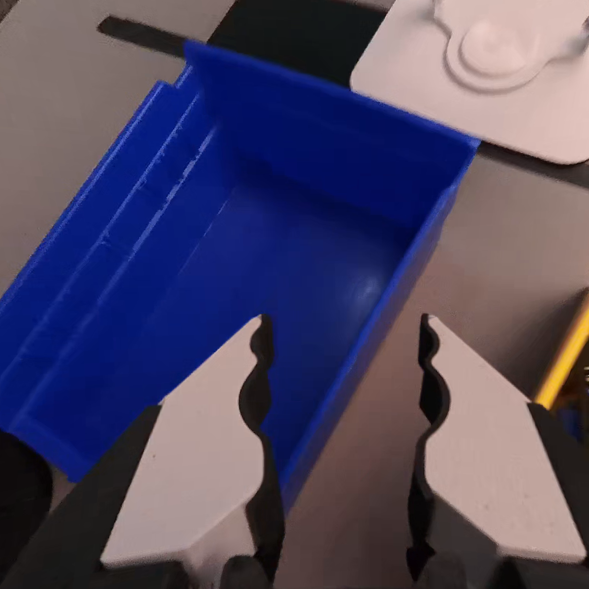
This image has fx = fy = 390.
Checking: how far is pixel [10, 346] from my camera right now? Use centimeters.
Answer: 27.6 cm
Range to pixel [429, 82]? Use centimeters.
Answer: 36.4 cm
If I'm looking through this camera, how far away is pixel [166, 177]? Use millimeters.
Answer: 321 mm
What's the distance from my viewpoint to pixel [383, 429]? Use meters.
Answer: 0.266 m
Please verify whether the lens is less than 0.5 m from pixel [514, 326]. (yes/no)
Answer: yes
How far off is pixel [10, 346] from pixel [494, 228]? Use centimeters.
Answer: 34.8 cm
